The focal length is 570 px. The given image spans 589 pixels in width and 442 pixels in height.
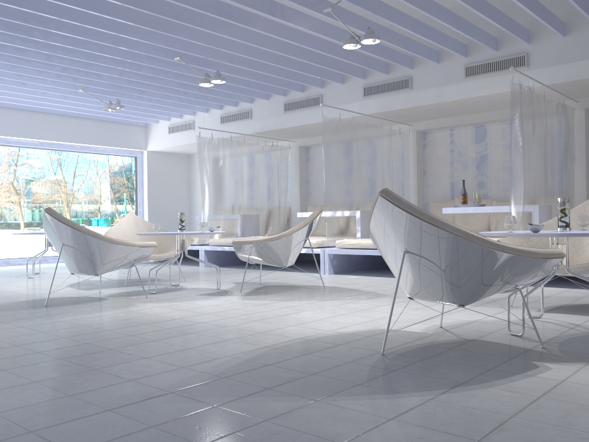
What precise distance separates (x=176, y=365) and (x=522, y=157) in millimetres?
3959

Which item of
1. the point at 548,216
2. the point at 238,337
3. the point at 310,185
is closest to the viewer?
the point at 238,337

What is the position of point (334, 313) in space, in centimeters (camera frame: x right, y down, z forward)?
(27, 61, 379)

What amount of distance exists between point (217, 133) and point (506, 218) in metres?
6.89

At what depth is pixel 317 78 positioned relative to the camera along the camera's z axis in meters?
7.80

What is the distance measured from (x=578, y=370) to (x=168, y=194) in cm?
954

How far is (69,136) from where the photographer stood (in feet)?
31.4

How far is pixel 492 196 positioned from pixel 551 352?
5.25 meters

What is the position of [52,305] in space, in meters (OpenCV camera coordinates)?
(-1.87, 0.65, 4.43)

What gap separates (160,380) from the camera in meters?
2.23

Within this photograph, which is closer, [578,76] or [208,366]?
[208,366]

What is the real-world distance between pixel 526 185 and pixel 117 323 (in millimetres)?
3895

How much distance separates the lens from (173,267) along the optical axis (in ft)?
27.0

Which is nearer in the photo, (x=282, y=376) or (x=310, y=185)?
(x=282, y=376)

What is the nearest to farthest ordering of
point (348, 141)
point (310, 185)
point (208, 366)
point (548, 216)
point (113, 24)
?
1. point (208, 366)
2. point (113, 24)
3. point (548, 216)
4. point (348, 141)
5. point (310, 185)

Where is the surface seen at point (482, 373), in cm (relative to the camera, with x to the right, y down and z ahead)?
(74, 60, 225)

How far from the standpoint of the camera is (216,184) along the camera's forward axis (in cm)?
830

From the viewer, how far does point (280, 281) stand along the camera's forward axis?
589 cm

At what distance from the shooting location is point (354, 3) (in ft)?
15.9

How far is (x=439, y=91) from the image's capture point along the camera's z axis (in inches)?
265

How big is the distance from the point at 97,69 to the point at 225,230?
283 cm

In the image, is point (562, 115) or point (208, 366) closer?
point (208, 366)

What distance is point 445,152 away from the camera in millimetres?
7981
